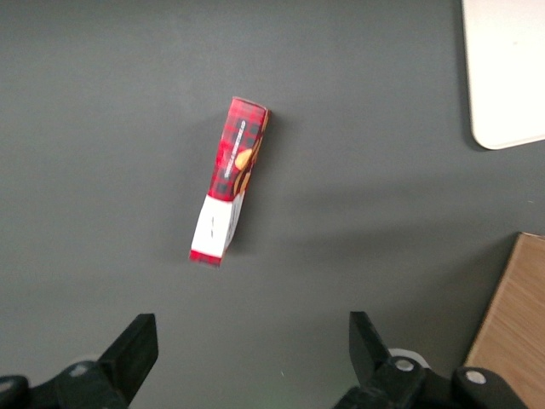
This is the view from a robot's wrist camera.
Going by depth from the camera, is the spot at (x=86, y=305) the nearer one relative to the spot at (x=385, y=98)?
No

Can you tell me which is farther away, the spot at (x=360, y=391) or the spot at (x=388, y=133)?
The spot at (x=388, y=133)

Which is the far one, the spot at (x=515, y=210) or the spot at (x=133, y=363)?
The spot at (x=515, y=210)

In this photo, does the spot at (x=354, y=263) lie less than 90 cm from the point the shot was taken from?
Yes

How long would a straight line from the spot at (x=360, y=391) to the spot at (x=385, y=98) be?
44.9 cm

